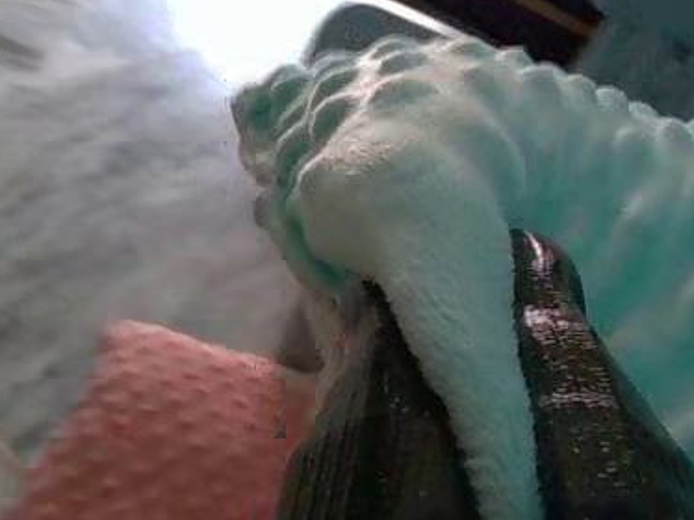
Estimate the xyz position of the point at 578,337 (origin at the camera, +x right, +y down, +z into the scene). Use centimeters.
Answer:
(2.1, 0.7, 6.6)

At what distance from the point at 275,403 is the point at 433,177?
44.8 cm

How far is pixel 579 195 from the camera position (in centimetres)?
11.8

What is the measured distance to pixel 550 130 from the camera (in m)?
0.121

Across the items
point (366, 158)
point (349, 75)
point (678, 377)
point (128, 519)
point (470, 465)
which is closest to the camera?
point (470, 465)

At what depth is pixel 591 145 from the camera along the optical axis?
0.125 meters

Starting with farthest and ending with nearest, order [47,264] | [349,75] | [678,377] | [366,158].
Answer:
[47,264], [349,75], [678,377], [366,158]

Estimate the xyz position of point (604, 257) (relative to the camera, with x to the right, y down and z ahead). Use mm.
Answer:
(40, 0, 114)

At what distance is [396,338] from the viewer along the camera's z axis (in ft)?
0.218

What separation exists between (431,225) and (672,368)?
2.09 inches

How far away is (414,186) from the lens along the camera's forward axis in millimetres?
76

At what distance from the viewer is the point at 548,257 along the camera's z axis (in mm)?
78

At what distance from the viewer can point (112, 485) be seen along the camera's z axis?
1.505ft

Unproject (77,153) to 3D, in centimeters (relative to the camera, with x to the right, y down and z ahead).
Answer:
(-36.7, -14.7, 107.8)

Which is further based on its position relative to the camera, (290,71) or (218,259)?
(218,259)

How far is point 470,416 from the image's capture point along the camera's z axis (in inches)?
2.37

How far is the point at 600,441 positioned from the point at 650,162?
0.275 ft

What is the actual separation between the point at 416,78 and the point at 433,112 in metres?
0.016

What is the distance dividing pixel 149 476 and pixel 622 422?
1.447 ft

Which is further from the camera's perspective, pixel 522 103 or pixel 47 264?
pixel 47 264

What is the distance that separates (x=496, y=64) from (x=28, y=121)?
1.076 m

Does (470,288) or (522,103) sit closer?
(470,288)

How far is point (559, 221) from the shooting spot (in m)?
0.114
